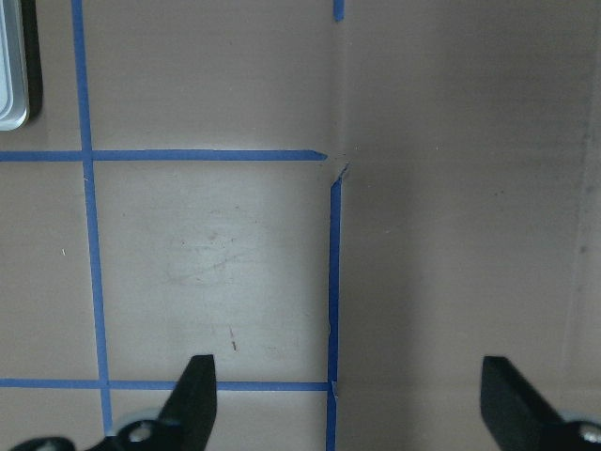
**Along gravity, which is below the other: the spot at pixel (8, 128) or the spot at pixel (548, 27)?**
The spot at pixel (548, 27).

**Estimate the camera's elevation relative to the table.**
41.5cm.

